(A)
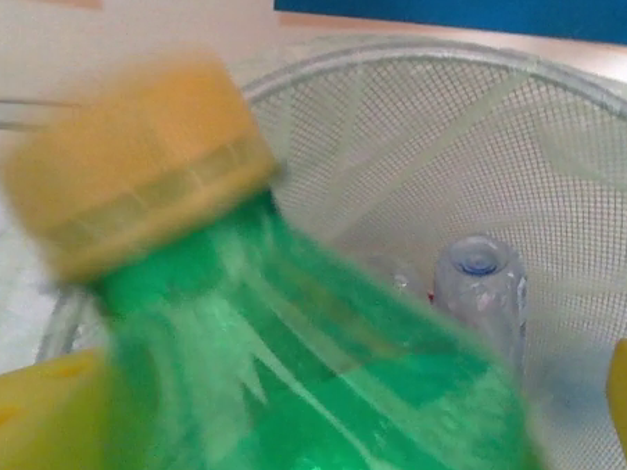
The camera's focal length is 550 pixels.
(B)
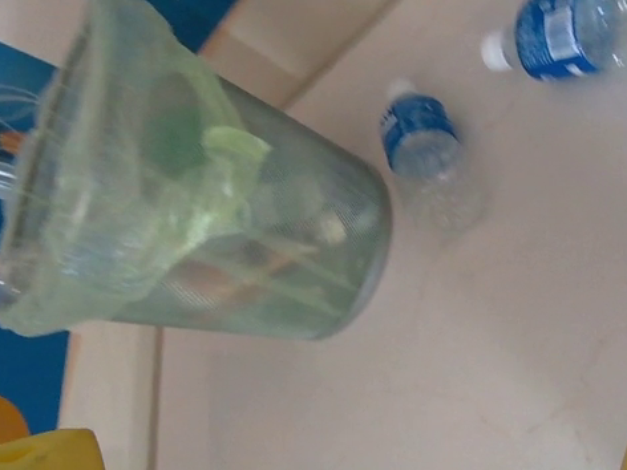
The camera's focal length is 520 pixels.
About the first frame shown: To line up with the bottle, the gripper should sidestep right.
